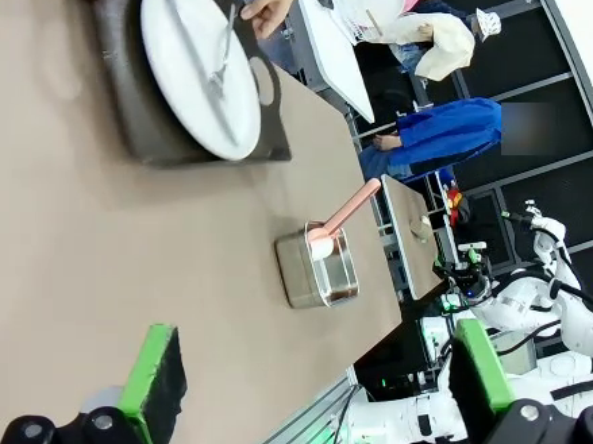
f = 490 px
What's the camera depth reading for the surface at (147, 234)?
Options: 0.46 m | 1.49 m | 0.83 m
0.46 m
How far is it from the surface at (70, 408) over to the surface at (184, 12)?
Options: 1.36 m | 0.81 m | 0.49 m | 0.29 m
0.49 m
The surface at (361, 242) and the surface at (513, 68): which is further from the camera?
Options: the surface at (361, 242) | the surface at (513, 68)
the surface at (513, 68)
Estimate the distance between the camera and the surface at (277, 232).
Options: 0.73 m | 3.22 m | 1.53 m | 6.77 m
0.73 m
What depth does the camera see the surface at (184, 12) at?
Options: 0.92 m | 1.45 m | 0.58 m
0.58 m
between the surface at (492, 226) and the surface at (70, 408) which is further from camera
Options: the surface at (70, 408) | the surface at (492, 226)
the surface at (492, 226)
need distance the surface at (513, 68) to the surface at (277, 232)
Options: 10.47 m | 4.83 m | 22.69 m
4.83 m
